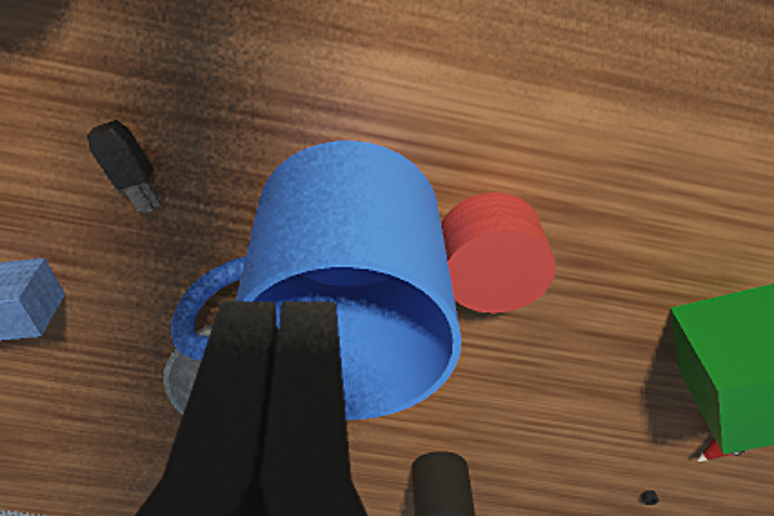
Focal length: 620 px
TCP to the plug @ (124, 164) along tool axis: 6.4 in
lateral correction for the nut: Right
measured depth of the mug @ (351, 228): 8.7 in
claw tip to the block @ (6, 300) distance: 9.9 in
